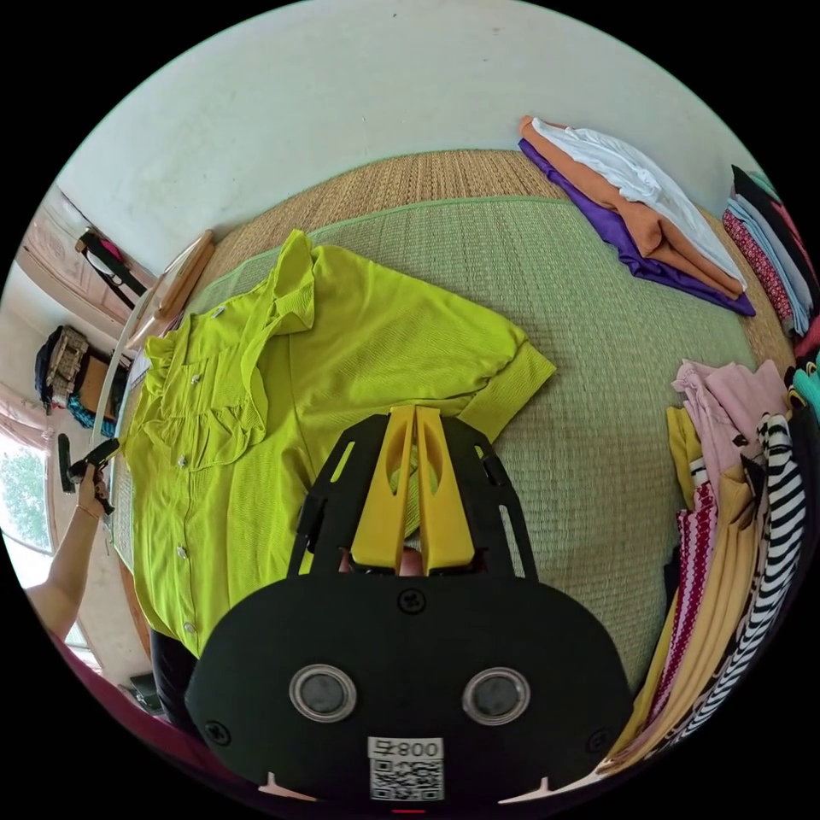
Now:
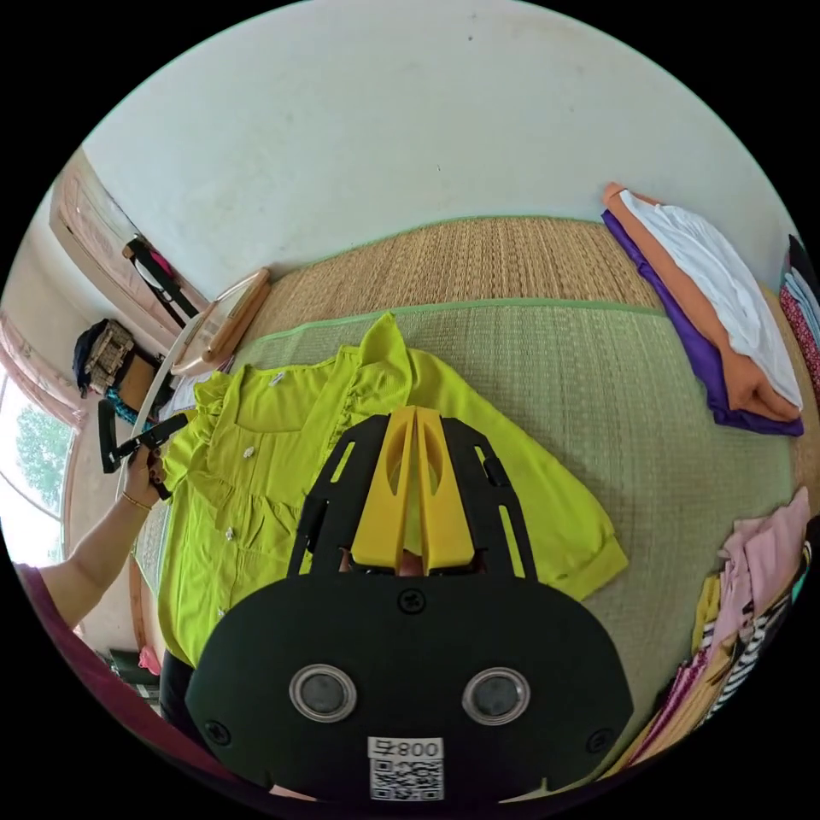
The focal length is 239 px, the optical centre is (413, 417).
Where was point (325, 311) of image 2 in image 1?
[264, 247]
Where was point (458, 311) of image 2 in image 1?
[375, 218]
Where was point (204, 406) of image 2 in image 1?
[156, 358]
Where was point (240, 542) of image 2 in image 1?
[191, 465]
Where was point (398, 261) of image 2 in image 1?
[328, 197]
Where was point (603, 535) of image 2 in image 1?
[516, 339]
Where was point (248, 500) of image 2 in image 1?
[196, 422]
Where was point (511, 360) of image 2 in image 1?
[418, 242]
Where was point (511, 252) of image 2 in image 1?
[427, 174]
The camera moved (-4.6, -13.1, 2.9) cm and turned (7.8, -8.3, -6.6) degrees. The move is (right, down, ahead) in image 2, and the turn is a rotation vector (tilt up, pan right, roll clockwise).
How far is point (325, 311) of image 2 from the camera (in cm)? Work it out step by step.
Same point in image 1: (264, 247)
Lens distortion: too large to triangulate
Depth ≈ 46.1 cm
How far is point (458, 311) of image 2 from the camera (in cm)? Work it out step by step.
Same point in image 1: (375, 218)
Lens distortion: too large to triangulate
Depth ≈ 34.0 cm
